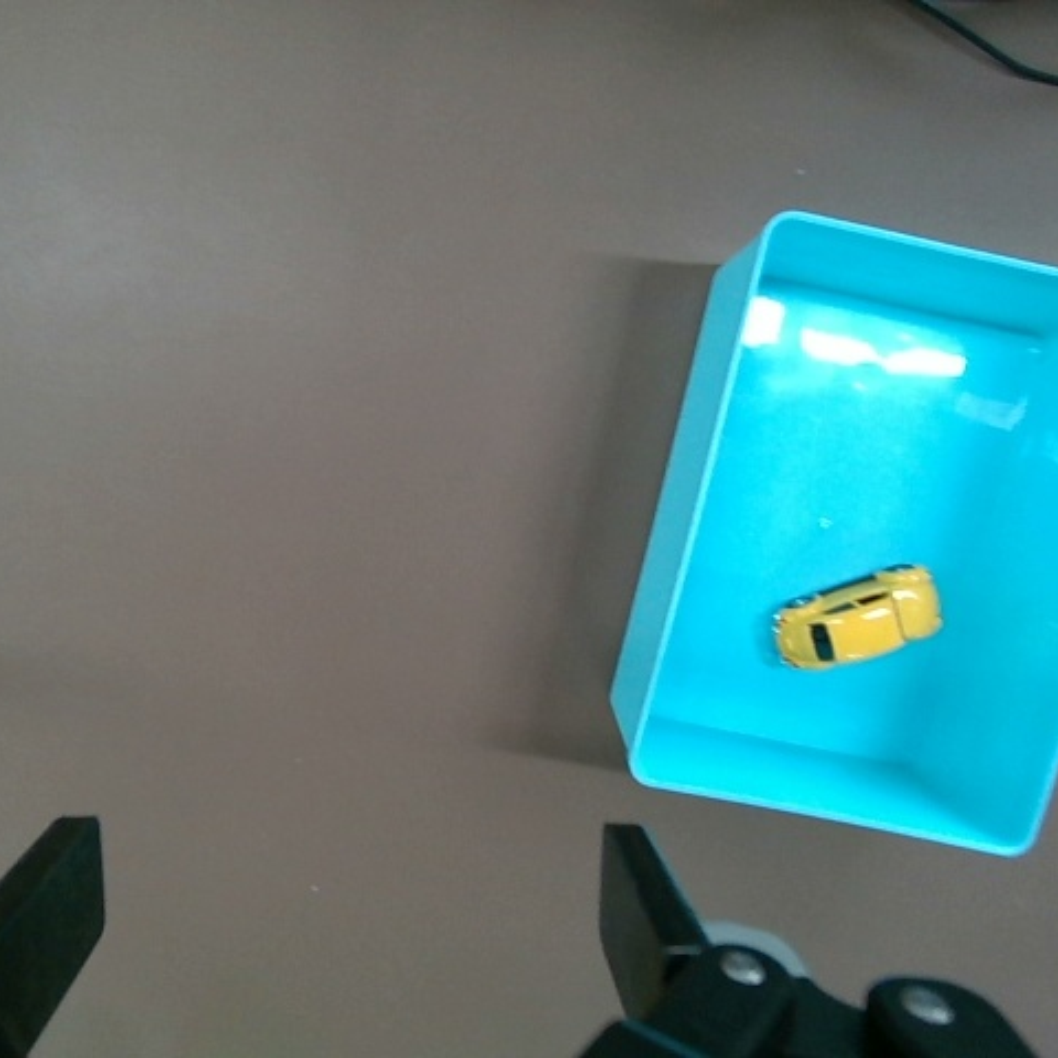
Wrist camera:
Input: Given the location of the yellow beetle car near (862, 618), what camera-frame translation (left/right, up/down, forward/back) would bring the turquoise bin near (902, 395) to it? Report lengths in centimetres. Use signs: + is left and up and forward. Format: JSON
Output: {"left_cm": 3, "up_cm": -14, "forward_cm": -1}
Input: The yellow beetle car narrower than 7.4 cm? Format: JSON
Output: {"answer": true}
